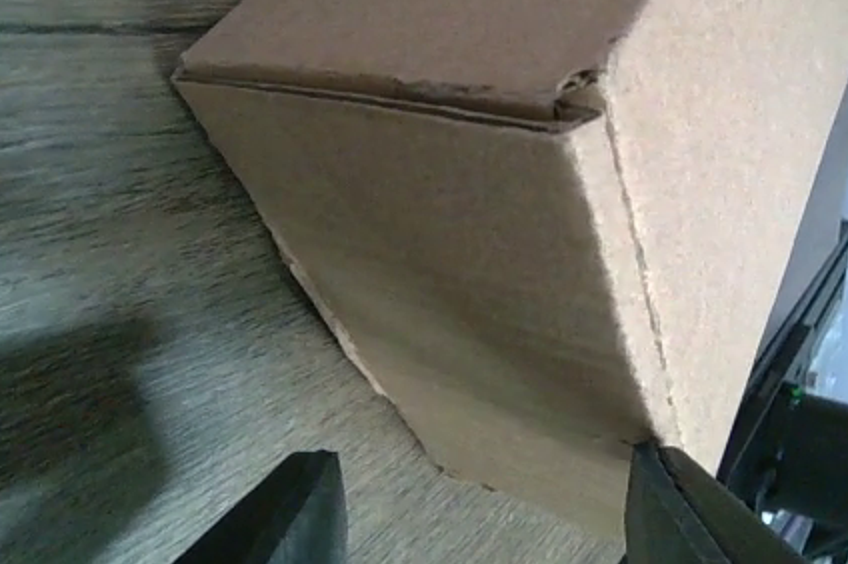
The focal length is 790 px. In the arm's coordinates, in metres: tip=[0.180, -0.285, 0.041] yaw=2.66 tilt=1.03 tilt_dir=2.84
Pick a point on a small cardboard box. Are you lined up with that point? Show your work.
Small cardboard box: at (521, 113)
Spot straight below the gripper: (281, 419)
Gap right in the image: about -0.013 m (as if seen from straight overhead; perspective puts the point's pixel right of the landing spot)
Gap up in the image: about 0.049 m
Image right, in the arm's axes = (cos(yaw), sin(yaw)) = (cos(2.66), sin(2.66)) = (-0.886, 0.463)
Image up, in the arm's axes = (-sin(yaw), cos(yaw)) = (-0.463, -0.886)
Move = gap right * image right + gap up * image up = -0.013 * (-0.886, 0.463) + 0.049 * (-0.463, -0.886) = (-0.011, -0.049) m
Goal = tip + move = (0.180, -0.285) + (-0.011, -0.049) = (0.169, -0.334) m
Distance to move = sqrt((-0.011)^2 + (-0.049)^2) = 0.050 m
Lined up (within 0.02 m)? 0.050 >= 0.02, so no
